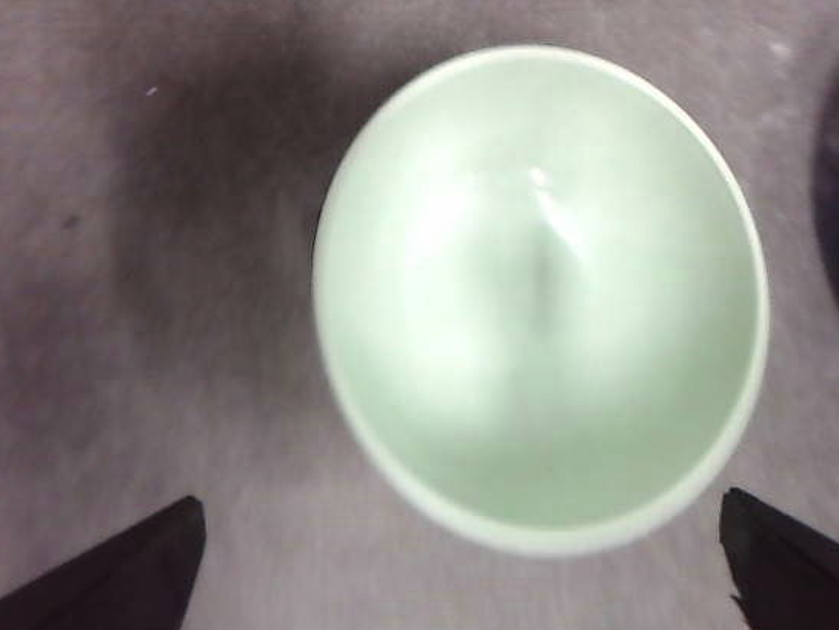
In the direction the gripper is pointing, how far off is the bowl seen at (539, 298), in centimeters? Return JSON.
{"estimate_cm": 14}
